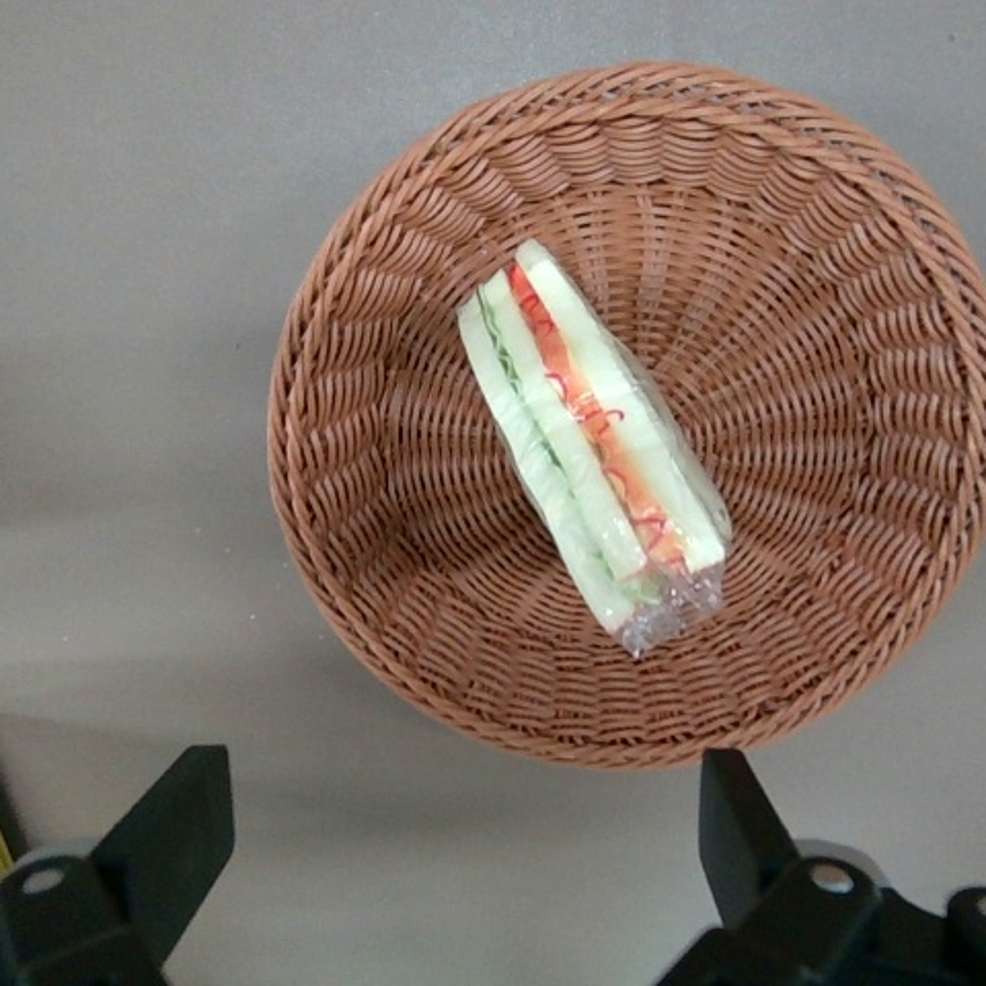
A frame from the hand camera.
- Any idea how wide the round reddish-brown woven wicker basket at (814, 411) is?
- ~0.290m
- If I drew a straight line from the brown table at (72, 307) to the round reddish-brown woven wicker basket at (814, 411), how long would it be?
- ~0.334m
